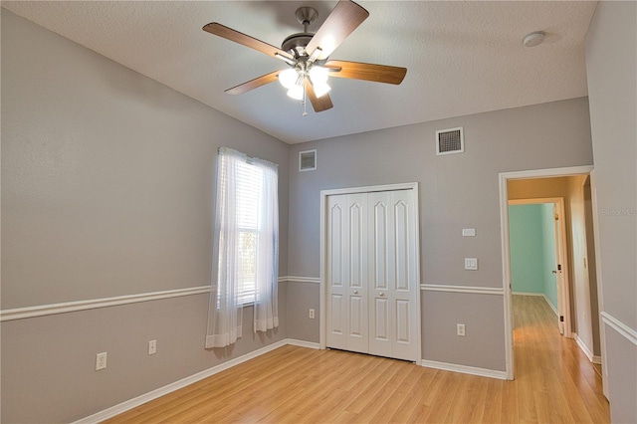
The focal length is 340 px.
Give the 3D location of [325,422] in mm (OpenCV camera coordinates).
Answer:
(58, 1636, 2650)

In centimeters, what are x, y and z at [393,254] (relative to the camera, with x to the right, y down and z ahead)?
(94, 53, 427)

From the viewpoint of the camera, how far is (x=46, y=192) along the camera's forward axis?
240 cm

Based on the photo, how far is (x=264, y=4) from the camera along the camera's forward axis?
85.1 inches

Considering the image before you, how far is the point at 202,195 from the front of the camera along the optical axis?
3.62 metres

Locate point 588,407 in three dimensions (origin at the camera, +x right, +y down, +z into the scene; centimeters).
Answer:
(228, 165, 288)

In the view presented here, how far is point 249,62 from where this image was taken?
2.83 m

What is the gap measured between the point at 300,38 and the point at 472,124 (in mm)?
2548

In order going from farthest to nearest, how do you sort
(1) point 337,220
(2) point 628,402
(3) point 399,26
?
(1) point 337,220, (3) point 399,26, (2) point 628,402

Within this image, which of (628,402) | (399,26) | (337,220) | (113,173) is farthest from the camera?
(337,220)

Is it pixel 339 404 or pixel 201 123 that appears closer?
pixel 339 404

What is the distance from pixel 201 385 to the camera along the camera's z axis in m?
3.33

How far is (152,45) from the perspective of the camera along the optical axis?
8.57ft

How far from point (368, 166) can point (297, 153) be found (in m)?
1.16

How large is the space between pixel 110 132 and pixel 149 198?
627 millimetres

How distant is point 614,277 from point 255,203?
3.44 meters

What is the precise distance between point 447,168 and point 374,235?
120cm

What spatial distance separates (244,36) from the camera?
1918 mm

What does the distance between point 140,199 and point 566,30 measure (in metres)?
3.56

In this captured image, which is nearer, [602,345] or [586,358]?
[602,345]

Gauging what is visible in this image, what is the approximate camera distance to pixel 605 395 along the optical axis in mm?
3045

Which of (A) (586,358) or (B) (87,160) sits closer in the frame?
(B) (87,160)

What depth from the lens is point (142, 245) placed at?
9.84 feet
